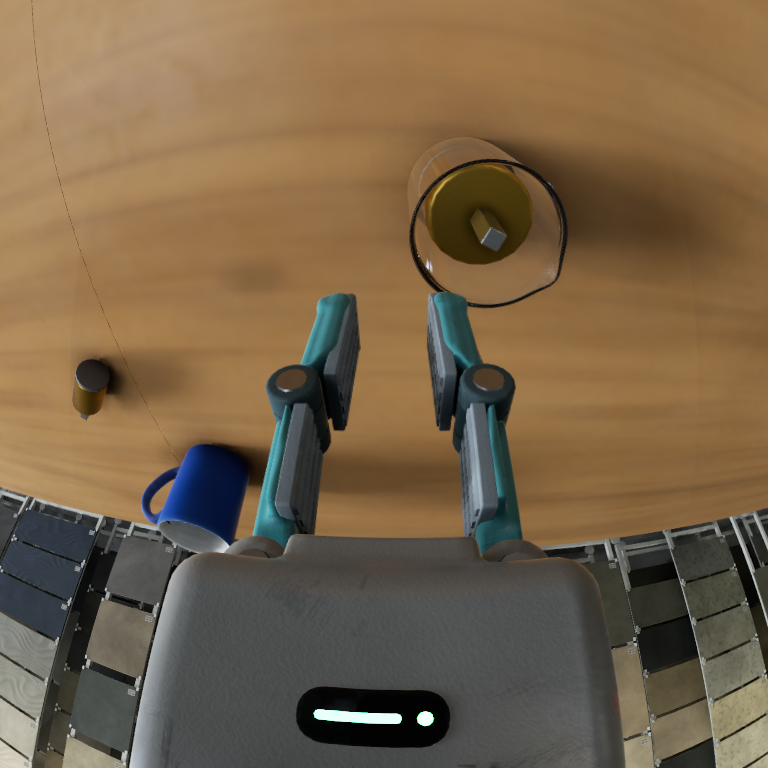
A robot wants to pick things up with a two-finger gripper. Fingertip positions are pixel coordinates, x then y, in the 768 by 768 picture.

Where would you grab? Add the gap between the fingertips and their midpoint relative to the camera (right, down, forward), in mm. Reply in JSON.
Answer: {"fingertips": [[67, 373], [130, 390]], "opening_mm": 82, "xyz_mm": [-281, -2, 323]}

